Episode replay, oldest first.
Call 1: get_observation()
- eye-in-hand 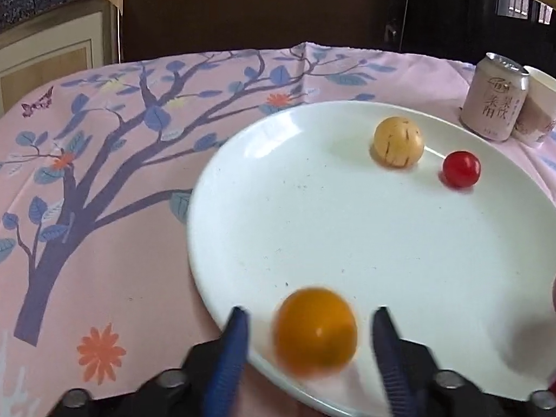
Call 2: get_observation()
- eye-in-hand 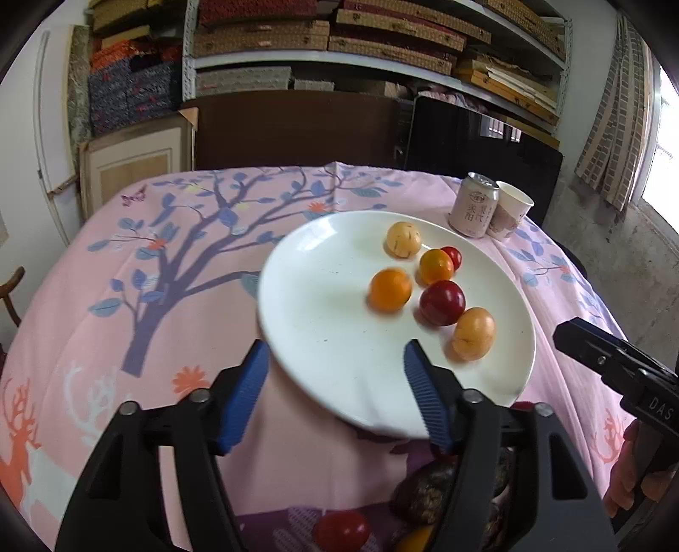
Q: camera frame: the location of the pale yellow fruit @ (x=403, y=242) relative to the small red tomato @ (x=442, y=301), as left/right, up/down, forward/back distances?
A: 1.3 cm to the left, 5.9 cm up, 7.3 cm forward.
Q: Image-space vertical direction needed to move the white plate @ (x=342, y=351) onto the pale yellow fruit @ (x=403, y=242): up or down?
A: Up.
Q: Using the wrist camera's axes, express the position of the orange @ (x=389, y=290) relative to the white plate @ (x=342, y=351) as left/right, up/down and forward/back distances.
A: 3.9 cm to the right, 4.7 cm up, 1.4 cm forward.
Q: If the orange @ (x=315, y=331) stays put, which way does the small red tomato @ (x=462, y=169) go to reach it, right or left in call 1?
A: Left.
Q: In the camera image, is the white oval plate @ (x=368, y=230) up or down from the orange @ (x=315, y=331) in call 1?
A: Up.
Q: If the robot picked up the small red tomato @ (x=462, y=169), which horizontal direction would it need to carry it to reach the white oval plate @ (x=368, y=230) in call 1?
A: Left.
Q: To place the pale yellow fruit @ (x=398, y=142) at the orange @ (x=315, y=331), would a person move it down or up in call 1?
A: Down.
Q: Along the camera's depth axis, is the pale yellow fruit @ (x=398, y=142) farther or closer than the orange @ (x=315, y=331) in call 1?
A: Farther.
